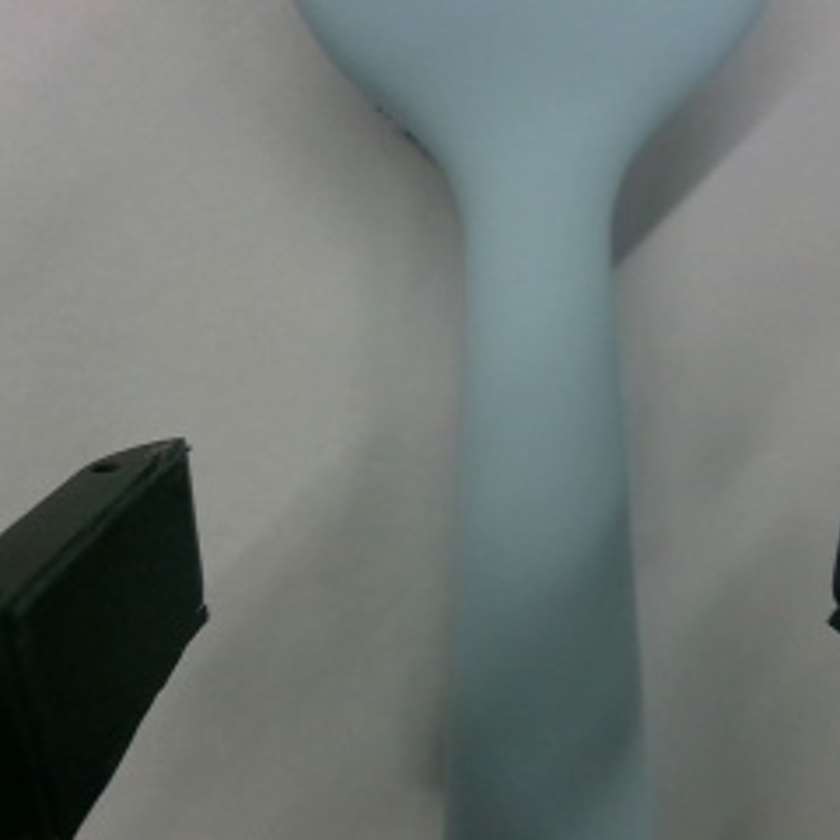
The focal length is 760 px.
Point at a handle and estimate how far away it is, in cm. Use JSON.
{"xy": [547, 778], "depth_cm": 9.0}
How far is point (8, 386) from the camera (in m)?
0.142
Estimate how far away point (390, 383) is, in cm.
13.9
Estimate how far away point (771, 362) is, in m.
0.136
